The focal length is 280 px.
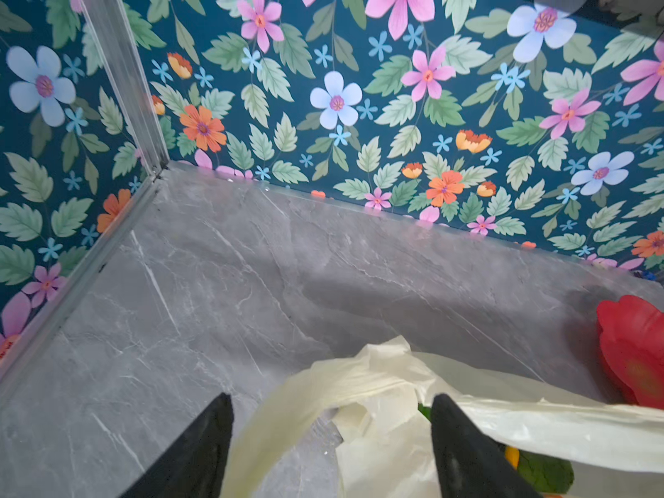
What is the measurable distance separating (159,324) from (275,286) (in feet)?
0.554

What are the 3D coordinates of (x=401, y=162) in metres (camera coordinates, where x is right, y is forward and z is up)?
(0.136, 0.546, 0.159)

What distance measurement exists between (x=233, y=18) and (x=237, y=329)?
16.81 inches

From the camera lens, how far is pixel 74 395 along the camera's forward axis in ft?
1.090

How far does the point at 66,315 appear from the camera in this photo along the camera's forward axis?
1.255 ft

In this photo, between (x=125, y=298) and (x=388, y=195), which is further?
(x=388, y=195)

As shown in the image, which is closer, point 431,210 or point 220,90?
point 220,90

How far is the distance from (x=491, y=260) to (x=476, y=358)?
21.9cm

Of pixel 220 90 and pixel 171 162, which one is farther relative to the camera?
pixel 171 162

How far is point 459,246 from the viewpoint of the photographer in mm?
587

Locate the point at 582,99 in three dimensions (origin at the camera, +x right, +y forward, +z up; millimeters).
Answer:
(387, 429, 215)

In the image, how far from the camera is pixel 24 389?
32.7 cm

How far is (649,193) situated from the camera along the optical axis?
1.712 ft

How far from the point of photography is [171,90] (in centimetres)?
50.2

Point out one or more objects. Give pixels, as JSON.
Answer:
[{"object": "handle", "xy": [292, 388]}]

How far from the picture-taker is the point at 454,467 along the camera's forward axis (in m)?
0.075

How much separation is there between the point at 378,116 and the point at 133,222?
1.506ft

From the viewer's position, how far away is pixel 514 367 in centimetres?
45.1
